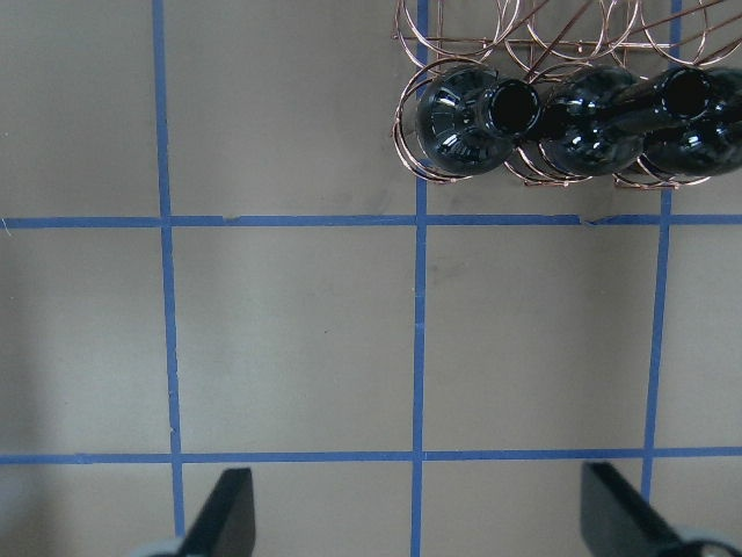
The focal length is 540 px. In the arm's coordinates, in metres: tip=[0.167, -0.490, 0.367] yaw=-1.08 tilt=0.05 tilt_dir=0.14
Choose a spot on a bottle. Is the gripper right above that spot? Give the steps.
Bottle: pixel (455, 130)
Where the gripper would land: (380, 312)
Error right in the image ≈ 0.044 m
Error up in the image ≈ 0.137 m
Image right, in the arm's axes = (cos(yaw), sin(yaw)) = (cos(-1.08), sin(-1.08)) = (0.471, -0.882)
Image up, in the arm's axes = (-sin(yaw), cos(yaw)) = (0.882, 0.471)
Move = error right × image right + error up × image up = 0.044 × (0.471, -0.882) + 0.137 × (0.882, 0.471) = (0.142, 0.026) m
Target = tip + move = (0.167, -0.490) + (0.142, 0.026) = (0.309, -0.464) m
Distance to move = √(0.142² + 0.026²) = 0.144 m
Lined up (within 0.02 m)? 0.144 ≥ 0.02, so no
